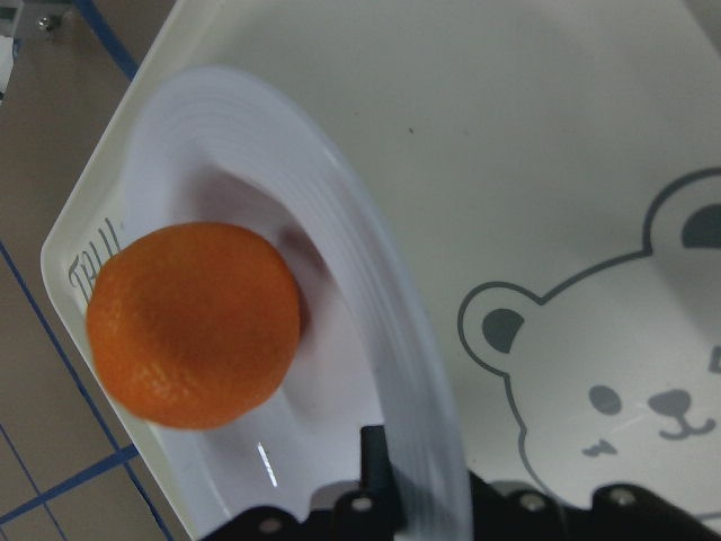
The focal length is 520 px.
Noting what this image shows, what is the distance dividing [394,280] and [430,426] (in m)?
0.04

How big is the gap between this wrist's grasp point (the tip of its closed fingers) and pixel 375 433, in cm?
1.7

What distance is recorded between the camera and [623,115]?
14.1cm

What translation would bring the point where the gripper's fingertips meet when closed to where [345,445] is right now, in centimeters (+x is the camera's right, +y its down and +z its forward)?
(-1.8, 0.4, 2.6)

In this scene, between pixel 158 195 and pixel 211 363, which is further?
pixel 158 195

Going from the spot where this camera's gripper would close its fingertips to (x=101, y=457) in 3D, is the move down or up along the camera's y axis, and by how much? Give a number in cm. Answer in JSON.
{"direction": "down", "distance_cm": 9.4}

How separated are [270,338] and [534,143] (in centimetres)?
9.6

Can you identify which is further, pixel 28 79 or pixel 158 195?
pixel 28 79

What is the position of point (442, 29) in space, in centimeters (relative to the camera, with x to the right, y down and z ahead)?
(2.4, -7.4, 16.1)

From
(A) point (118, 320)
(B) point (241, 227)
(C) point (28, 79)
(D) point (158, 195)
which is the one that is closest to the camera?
(A) point (118, 320)

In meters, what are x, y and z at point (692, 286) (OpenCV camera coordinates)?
(0.091, 0.004, 0.144)

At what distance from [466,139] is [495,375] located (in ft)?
0.27

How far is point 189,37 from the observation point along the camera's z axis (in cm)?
21.6

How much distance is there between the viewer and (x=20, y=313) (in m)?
0.42

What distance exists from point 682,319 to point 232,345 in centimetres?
12.5

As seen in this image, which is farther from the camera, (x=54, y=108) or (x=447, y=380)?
(x=54, y=108)

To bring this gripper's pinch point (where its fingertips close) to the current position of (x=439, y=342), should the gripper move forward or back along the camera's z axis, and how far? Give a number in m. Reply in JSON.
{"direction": "forward", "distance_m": 0.036}

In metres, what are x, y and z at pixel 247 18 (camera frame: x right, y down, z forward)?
(-0.044, -0.097, 0.201)

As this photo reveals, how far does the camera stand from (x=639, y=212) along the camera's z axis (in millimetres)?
146

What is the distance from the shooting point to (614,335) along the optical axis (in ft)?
0.52

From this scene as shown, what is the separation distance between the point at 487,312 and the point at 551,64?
8.1 cm

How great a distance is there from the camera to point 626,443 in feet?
0.55

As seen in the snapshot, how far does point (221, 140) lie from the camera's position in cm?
16.5

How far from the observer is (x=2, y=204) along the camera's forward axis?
377mm

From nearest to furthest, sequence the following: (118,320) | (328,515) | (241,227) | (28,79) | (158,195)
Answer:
1. (328,515)
2. (118,320)
3. (241,227)
4. (158,195)
5. (28,79)

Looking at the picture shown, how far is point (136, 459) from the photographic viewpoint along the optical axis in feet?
1.27

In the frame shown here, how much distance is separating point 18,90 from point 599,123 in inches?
13.00
